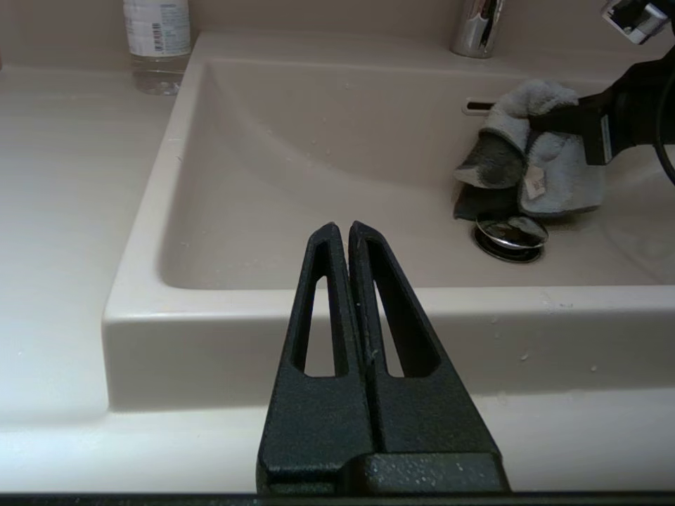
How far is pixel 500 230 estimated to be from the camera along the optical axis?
1.503 ft

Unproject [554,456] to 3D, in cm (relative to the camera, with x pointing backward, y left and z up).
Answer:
(-20.8, -9.5, -9.0)

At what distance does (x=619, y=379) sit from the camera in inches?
9.19

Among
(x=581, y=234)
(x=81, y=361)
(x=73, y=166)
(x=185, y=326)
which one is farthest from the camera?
(x=581, y=234)

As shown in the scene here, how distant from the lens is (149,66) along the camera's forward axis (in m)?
0.471

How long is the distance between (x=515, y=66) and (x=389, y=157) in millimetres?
177

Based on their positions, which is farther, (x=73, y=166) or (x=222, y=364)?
(x=73, y=166)

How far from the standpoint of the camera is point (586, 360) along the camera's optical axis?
22.2cm

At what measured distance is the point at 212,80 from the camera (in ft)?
1.395

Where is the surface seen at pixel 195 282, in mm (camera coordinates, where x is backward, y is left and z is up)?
(-224, 72, -14)

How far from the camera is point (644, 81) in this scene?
368 millimetres

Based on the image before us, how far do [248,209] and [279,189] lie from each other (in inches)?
3.17

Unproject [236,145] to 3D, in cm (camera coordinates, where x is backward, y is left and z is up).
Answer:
(-41.3, 9.3, 9.8)

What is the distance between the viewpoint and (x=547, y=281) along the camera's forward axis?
414 millimetres

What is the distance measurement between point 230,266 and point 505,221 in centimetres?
30.3

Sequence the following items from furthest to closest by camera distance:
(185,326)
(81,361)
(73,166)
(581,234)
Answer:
(581,234) → (73,166) → (81,361) → (185,326)

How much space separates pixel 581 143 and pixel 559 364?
27.2cm

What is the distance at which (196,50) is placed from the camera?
17.92 inches

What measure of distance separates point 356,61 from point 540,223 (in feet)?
0.805

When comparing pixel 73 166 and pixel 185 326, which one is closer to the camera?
pixel 185 326

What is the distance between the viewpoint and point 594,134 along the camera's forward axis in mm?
399

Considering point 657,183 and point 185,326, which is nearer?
point 185,326

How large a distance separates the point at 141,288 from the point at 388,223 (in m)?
0.317
